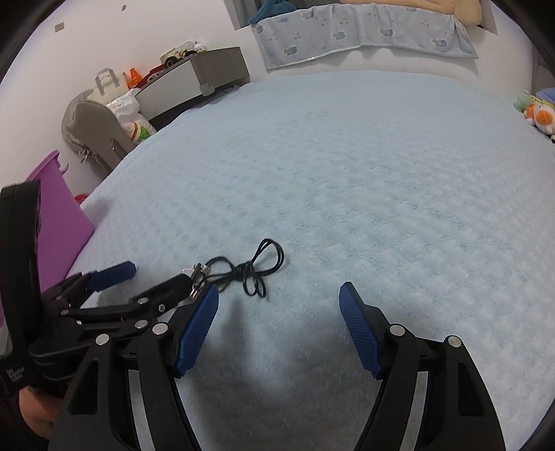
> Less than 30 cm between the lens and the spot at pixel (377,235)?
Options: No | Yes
Yes
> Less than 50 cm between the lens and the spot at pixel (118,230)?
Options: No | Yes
Yes
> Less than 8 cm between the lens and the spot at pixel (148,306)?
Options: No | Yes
No
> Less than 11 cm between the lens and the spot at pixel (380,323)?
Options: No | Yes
Yes
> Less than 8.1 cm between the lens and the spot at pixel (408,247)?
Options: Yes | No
No
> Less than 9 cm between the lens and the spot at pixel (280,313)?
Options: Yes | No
No
